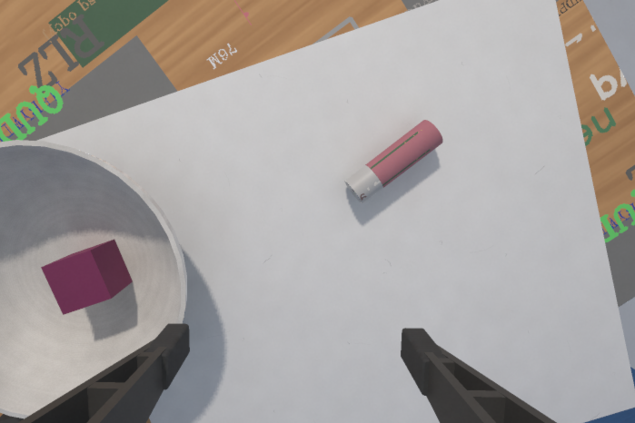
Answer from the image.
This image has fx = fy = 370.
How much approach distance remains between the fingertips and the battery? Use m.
0.126 m

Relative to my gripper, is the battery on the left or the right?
Right

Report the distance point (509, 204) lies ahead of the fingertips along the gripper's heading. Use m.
0.151 m

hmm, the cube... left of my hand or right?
Left

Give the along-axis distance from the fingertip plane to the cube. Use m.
0.102 m

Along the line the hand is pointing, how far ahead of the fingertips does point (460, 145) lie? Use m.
0.148 m

